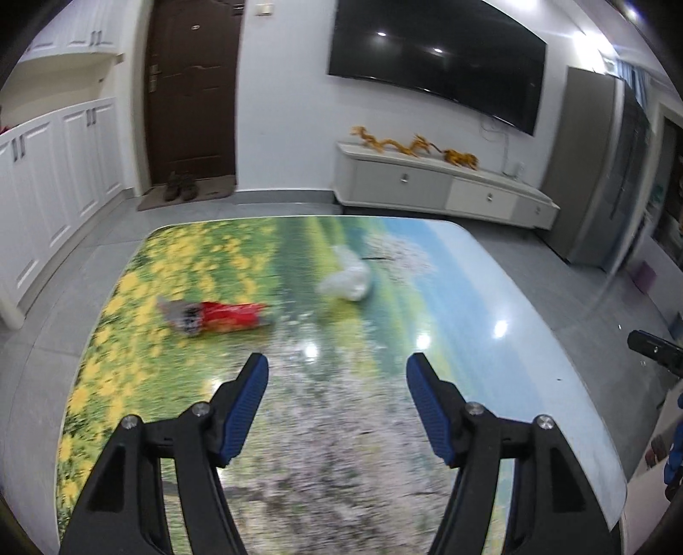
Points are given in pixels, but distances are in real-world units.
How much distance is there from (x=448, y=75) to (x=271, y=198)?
1.358m

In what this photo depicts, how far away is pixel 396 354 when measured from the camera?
0.776ft

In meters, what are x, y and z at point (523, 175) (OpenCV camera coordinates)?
(1.509, -0.918, 1.607)

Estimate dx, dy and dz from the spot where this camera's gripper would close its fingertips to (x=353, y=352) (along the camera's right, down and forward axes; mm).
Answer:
(14, 24, 104)

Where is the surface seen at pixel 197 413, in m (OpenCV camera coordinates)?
(-0.045, 0.040, 0.068)

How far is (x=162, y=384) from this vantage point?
18.1 cm

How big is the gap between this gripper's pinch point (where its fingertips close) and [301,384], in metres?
0.092

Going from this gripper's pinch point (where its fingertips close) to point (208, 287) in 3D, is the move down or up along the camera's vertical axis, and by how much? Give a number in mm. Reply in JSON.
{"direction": "up", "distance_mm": 34}

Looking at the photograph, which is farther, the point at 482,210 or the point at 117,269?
the point at 482,210

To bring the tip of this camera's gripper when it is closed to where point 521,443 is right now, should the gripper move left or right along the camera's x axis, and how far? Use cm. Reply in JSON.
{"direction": "right", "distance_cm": 5.9}

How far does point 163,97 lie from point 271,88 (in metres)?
1.164

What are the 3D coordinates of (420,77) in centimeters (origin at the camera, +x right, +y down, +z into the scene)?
(46.6, -118.7, 107.9)

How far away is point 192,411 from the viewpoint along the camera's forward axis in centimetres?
6.8

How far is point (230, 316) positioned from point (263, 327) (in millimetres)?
35

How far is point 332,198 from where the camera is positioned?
1596 millimetres

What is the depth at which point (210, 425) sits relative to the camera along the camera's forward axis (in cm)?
6.7

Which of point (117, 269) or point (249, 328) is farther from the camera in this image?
point (117, 269)

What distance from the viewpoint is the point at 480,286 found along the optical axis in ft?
1.088

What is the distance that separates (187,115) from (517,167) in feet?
8.733

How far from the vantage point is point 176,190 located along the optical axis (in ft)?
5.048

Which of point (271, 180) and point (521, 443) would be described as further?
point (271, 180)

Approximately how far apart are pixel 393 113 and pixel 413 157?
1.027 ft

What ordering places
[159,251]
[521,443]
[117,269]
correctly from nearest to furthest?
[521,443], [159,251], [117,269]

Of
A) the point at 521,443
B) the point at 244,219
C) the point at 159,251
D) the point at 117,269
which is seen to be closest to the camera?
the point at 521,443

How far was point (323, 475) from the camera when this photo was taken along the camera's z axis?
14.8 cm

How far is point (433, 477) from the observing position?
0.484 ft

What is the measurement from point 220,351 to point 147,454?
172 mm
